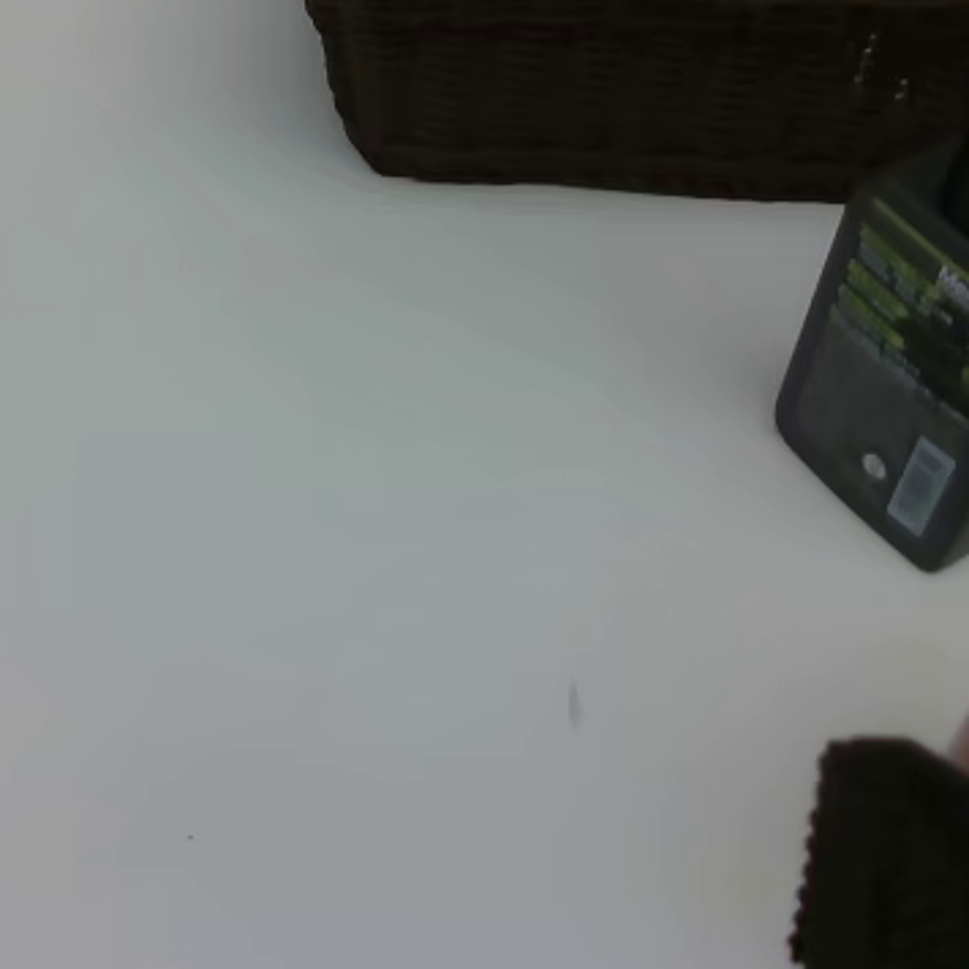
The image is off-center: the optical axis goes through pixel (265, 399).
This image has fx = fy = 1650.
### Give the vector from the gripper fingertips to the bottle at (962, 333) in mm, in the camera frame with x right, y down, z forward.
157, -46, 259

